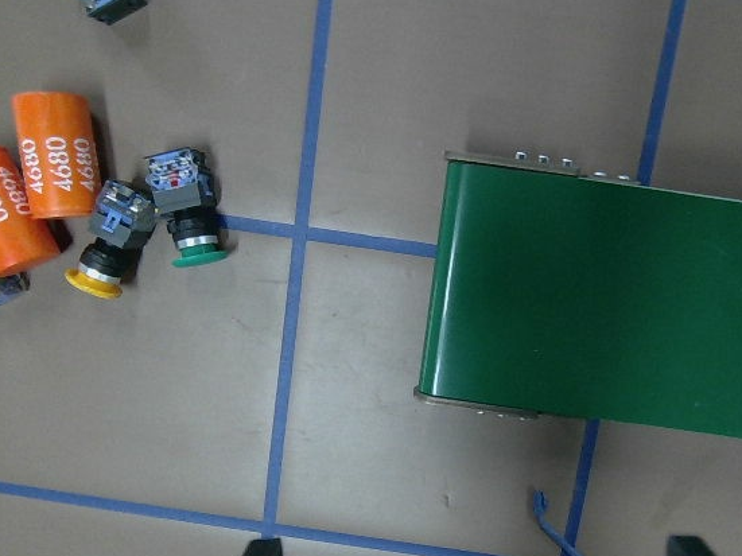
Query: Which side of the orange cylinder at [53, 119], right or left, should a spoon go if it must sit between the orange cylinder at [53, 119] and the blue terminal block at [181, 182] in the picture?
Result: right
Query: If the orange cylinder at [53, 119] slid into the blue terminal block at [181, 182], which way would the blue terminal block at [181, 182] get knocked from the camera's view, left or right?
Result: right
